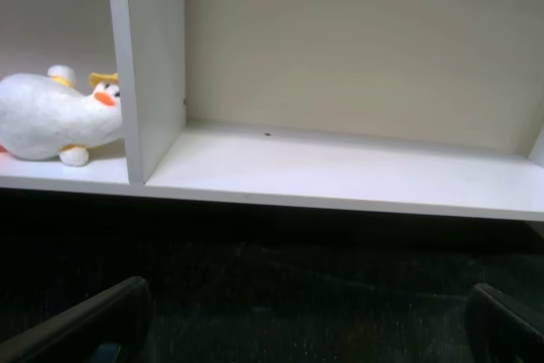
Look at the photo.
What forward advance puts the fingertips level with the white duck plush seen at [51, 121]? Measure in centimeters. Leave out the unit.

20.2

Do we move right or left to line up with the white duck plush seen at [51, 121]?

left

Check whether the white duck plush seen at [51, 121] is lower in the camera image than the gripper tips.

no

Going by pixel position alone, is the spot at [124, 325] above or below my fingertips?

below

